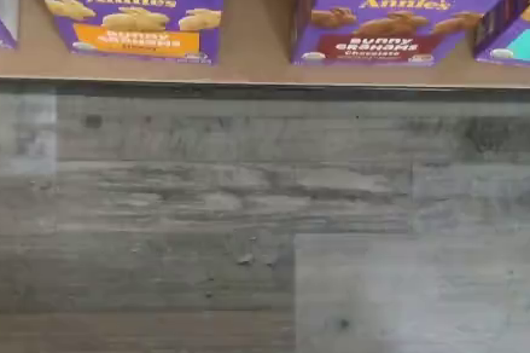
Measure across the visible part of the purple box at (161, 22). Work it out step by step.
Real size ≈ 13.7 cm
Endpoints: (56, 22), (220, 22)
Apparent size = 220 - 56 = 164 px
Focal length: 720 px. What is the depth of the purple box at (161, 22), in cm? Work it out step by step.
Distance from the camera = focal length · real size / apparent size = 720 · 13.7 / 164 = 60.1 cm
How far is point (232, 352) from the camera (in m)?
0.756
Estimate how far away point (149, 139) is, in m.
0.757
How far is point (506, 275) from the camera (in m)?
0.772
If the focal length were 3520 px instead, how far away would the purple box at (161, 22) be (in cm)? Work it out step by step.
Distance from the camera = focal length · real size / apparent size = 3520 · 13.7 / 164 = 294.0 cm
